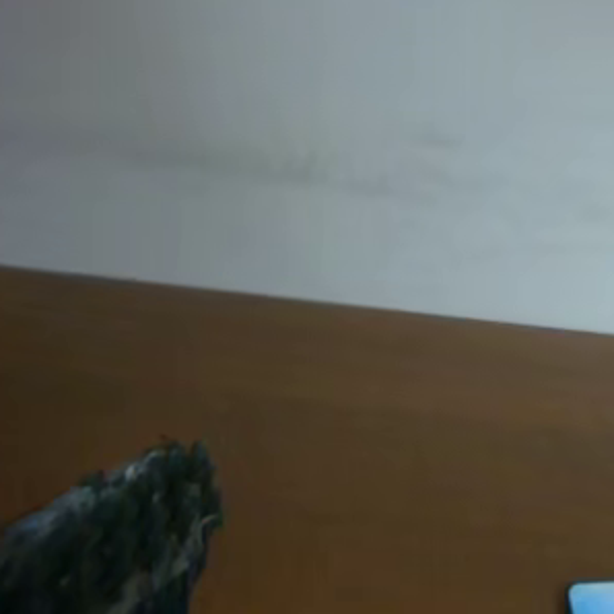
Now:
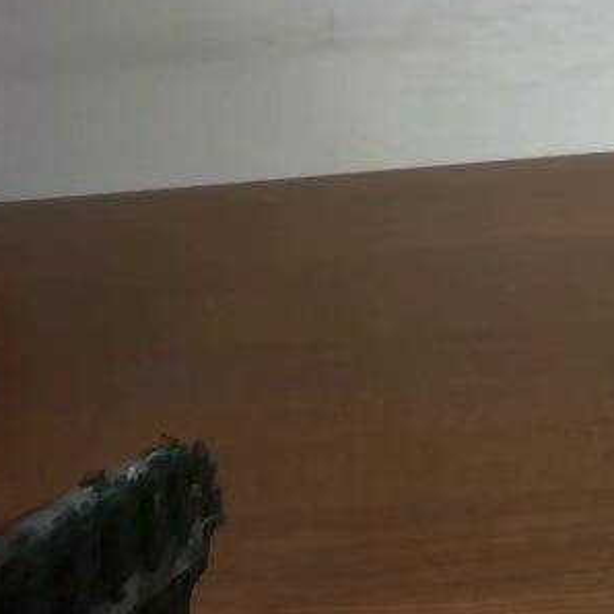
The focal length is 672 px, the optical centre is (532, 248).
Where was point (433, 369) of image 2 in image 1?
[339, 557]
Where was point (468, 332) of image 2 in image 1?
[382, 517]
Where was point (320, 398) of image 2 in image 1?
[216, 572]
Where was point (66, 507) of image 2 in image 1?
on the gripper
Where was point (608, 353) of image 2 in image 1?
[516, 568]
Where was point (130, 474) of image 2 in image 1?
on the gripper
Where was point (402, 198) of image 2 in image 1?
[343, 341]
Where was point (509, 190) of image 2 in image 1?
[450, 353]
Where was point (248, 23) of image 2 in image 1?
[231, 143]
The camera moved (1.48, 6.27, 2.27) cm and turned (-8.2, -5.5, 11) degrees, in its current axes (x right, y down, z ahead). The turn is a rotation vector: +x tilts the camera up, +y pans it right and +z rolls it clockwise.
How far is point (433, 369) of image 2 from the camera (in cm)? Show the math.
Same point in image 1: (339, 557)
Lens distortion: small
Without the rotation = (339, 557) rotated by (8.2, 5.5, -11) degrees = (464, 465)
Parallax in y = 465 − 369 = 96 px
Pixels from centre = 465 − 248 = 217 px
Depth = (focal length × move down − pixels from centre × move ahead) / parallax = (672 × 6.27 − 217 × 2.27) / 96 = (4213.44 − 492.59) / 96 = 3720.85 / 96 = 38.8 cm
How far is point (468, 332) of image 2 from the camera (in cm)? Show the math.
Same point in image 1: (382, 517)
Lens distortion: small
Without the rotation = (382, 517) rotated by (8.2, 5.5, -11) degrees = (495, 424)
Parallax in y = 424 − 332 = 92 px
Pixels from centre = 424 − 248 = 176 px
Depth = (focal length × move down − pixels from centre × move ahead) / parallax = (672 × 6.27 − 176 × 2.27) / 92 = (4213.44 − 399.52) / 92 = 3813.92 / 92 = 41.5 cm
